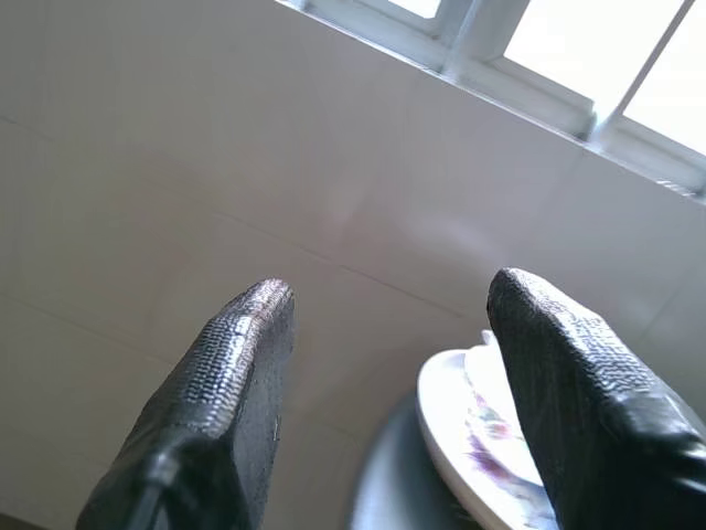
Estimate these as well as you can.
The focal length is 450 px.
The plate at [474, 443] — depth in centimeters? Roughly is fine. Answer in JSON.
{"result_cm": 30}
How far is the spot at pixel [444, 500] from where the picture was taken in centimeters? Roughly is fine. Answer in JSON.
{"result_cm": 27}
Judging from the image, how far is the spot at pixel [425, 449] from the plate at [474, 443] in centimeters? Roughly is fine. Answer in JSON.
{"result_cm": 3}
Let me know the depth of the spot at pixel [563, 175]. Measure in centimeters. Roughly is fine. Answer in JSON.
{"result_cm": 47}
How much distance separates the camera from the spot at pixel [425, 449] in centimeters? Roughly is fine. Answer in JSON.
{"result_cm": 30}
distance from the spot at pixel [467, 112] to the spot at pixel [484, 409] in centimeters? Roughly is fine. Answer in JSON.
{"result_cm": 29}
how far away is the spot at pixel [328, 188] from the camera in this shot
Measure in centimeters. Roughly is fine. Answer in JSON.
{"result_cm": 50}
